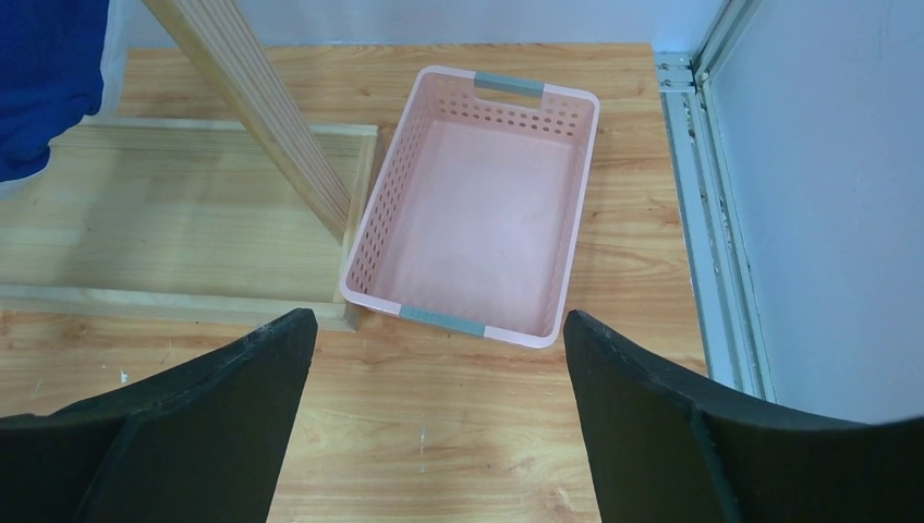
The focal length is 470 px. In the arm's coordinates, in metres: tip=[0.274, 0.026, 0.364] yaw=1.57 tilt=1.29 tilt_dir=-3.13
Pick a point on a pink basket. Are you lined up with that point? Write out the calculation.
Pink basket: pixel (463, 251)
Spot straight below the gripper: (468, 422)
Error right in the picture ~ -0.003 m
Error up in the picture ~ 0.188 m
Picture right, in the arm's axes = (cos(yaw), sin(yaw)) = (cos(1.57), sin(1.57)) = (0.001, 1.000)
Picture up, in the arm's axes = (-sin(yaw), cos(yaw)) = (-1.000, 0.001)
Move = error right * picture right + error up * picture up = -0.003 * (0.001, 1.000) + 0.188 * (-1.000, 0.001) = (-0.188, -0.003) m
Goal = tip + move = (0.274, 0.026) + (-0.188, -0.003) = (0.086, 0.023) m
Distance to move = sqrt((-0.188)**2 + (-0.003)**2) = 0.188 m
Lined up (within 0.02 m)? 0.188 >= 0.02, so no
